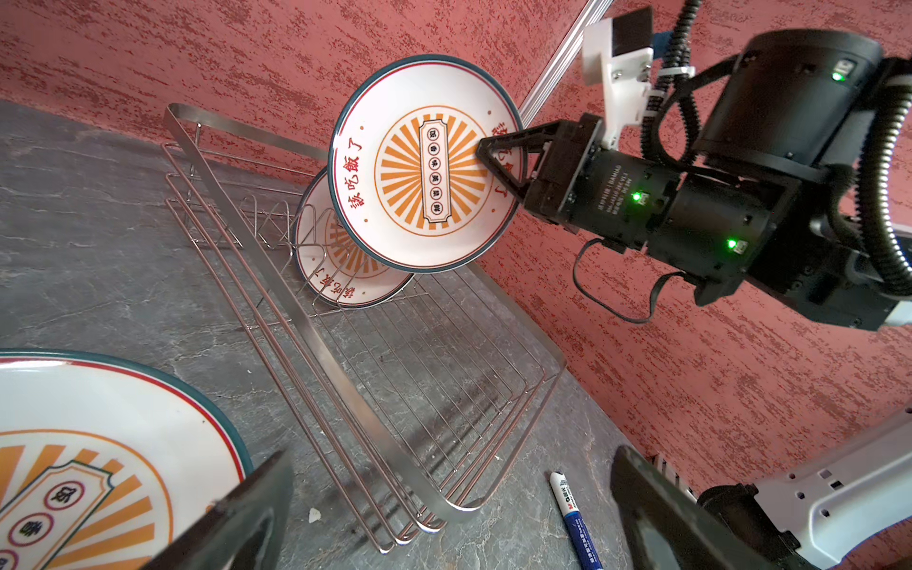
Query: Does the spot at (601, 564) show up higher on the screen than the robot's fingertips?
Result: No.
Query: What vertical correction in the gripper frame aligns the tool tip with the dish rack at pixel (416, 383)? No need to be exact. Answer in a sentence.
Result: The up/down move of the end effector in its own frame that lines it up with the dish rack at pixel (416, 383) is 181 mm down.
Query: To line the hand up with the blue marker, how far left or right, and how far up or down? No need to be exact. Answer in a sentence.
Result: Along its own axes, the gripper should go toward the blue marker by 137 mm right and 294 mm down.
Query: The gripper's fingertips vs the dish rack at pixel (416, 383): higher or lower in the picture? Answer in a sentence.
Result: The gripper's fingertips are lower in the picture.
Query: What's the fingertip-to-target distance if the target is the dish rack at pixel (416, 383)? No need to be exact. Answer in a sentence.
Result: The gap from the gripper tips to the dish rack is around 295 mm.
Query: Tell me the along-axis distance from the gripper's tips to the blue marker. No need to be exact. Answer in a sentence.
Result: Along the tool axis, the blue marker sits beyond the tool tip by 170 mm.
